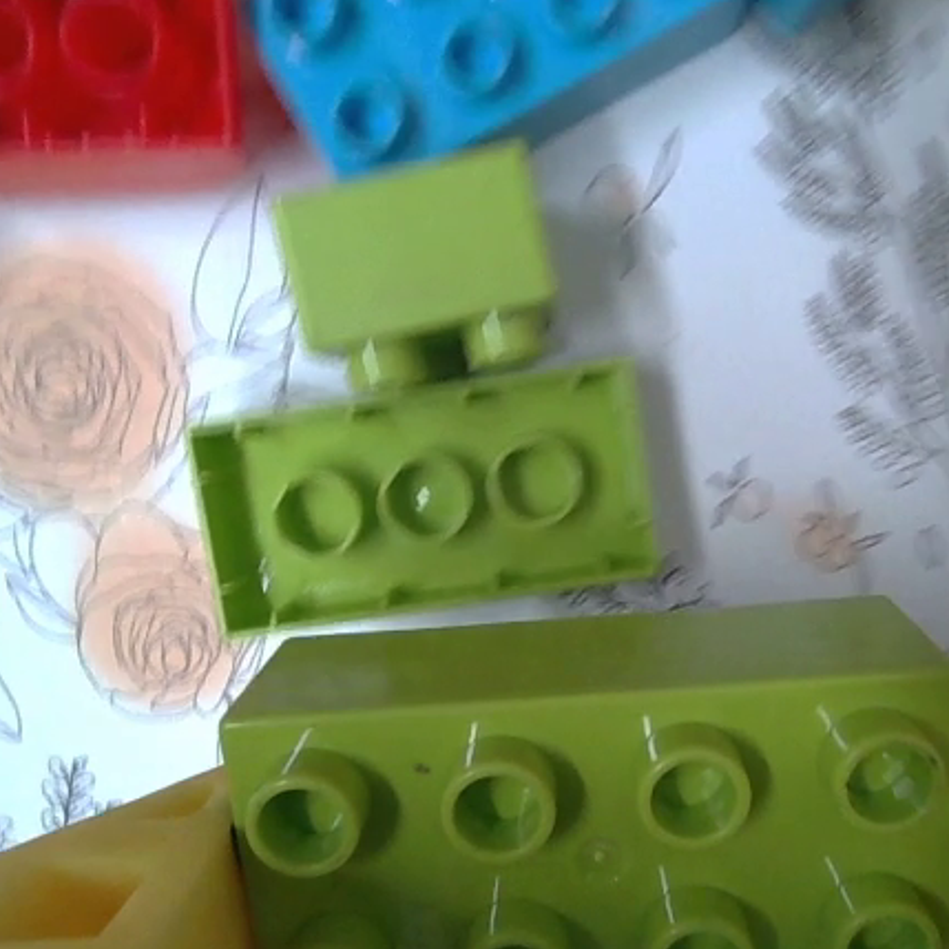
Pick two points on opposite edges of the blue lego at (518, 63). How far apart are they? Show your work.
True size: about 5.9 cm
Endpoints: (266, 63), (680, 63)
Apparent size = 680 - 266 = 414 px
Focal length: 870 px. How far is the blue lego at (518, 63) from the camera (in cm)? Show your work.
Distance = focal length * true size / apparent size = 870 * 5.9 / 414 = 12.4 cm
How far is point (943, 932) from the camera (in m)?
0.083
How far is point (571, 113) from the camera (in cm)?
12.6
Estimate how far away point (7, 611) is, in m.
0.136
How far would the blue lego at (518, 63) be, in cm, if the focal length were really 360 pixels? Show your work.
Distance = focal length * true size / apparent size = 360 * 5.9 / 414 = 5.1 cm
